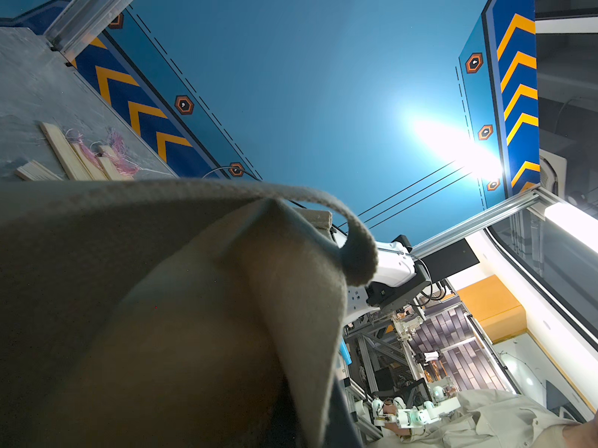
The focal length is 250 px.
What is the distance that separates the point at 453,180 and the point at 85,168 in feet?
3.06

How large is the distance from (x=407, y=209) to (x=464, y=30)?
0.47m

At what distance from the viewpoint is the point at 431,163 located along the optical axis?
74.5cm

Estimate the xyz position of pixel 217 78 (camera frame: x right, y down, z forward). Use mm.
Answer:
(-198, -332, 616)

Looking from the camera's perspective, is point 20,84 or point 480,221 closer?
point 20,84

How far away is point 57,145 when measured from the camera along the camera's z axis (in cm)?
43.8

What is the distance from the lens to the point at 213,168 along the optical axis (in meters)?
0.75

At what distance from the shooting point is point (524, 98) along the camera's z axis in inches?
24.96

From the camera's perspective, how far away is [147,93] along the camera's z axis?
2.086 ft

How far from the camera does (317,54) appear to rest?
0.59 meters

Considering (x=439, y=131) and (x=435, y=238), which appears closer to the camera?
(x=439, y=131)

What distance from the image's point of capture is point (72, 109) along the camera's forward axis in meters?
0.50

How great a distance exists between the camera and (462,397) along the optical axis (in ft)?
2.86

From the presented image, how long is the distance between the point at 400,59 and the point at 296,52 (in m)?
0.25

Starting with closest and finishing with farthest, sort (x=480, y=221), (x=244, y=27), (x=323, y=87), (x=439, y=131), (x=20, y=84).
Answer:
1. (x=20, y=84)
2. (x=244, y=27)
3. (x=323, y=87)
4. (x=439, y=131)
5. (x=480, y=221)

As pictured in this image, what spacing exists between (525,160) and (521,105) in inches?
6.99

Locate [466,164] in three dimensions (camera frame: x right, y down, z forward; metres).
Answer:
(0.521, -0.174, 0.747)

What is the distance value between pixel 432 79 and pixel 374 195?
0.34 m

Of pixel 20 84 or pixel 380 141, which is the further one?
pixel 380 141

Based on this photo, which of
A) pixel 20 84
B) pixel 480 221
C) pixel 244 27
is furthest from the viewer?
pixel 480 221

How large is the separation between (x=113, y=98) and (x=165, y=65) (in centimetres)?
16.3

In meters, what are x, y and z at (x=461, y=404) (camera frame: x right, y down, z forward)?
(0.574, 0.595, 0.859)

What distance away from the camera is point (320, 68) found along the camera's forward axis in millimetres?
602
